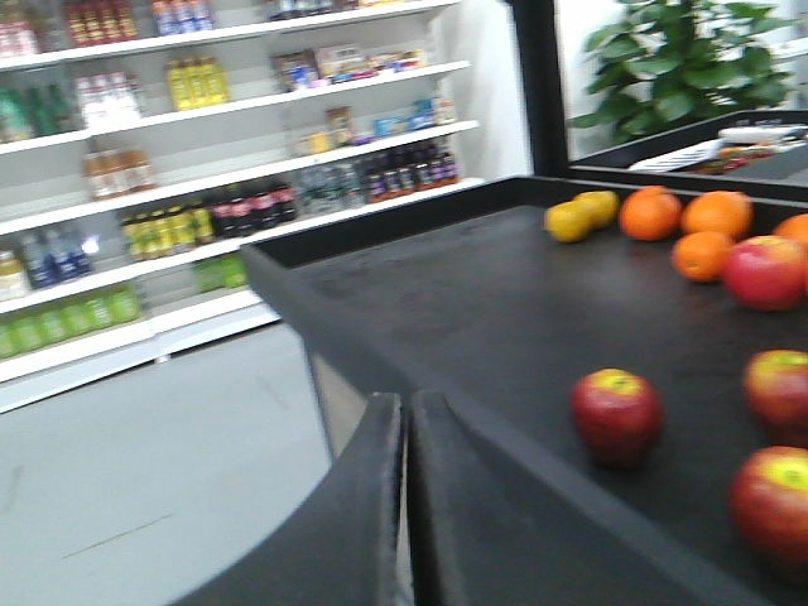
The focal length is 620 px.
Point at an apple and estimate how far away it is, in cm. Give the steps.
Location: (619, 415)
Opposite edges: (578, 433), (660, 402)
Apparent size = √((660 − 578)² + (433 − 402)²) = 88 px
Physical size ≈ 7.4 cm
Depth = focal length × physical size ÷ apparent size = 620 × 7.4 ÷ 88 = 52.1 cm
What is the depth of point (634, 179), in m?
1.369
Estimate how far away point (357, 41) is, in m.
3.258
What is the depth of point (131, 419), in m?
2.348
